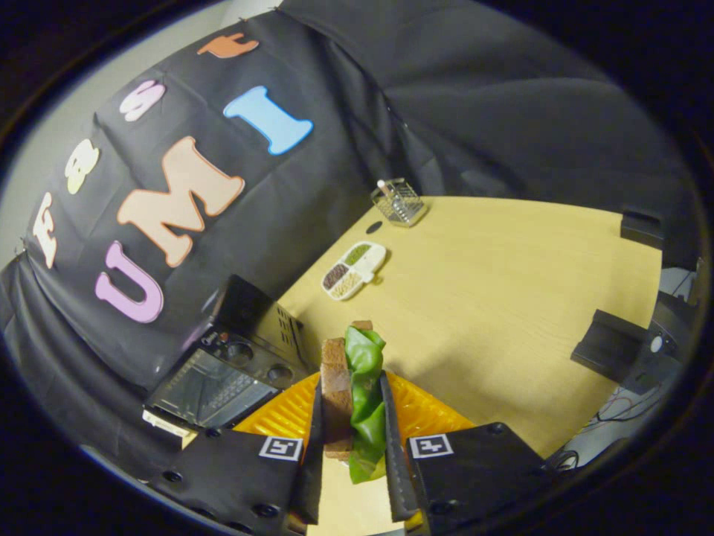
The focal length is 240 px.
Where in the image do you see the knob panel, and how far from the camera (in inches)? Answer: x=261, y=361, 10.8 in
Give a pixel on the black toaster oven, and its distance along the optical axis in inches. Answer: x=230, y=357, 10.0 in
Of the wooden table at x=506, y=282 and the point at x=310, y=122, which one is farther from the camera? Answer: The point at x=310, y=122.
